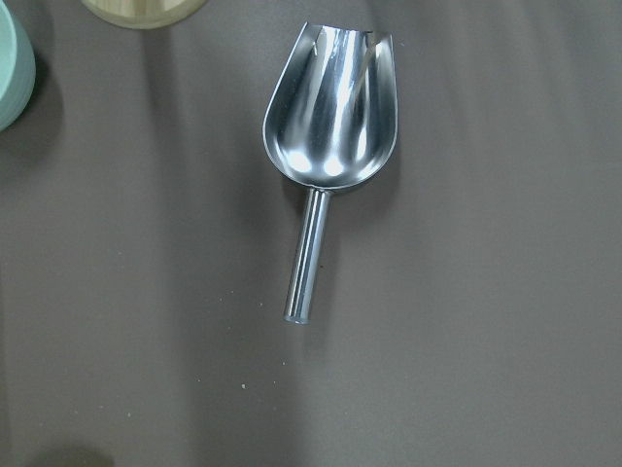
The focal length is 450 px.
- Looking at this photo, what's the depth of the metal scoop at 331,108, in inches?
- Roughly 14 in
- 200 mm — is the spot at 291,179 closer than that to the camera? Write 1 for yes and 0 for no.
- 0
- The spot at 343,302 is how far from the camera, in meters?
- Roughly 0.36 m
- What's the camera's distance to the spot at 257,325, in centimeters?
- Roughly 36 cm
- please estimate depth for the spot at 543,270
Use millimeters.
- Roughly 345 mm
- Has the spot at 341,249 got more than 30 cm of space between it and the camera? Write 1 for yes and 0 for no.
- 1
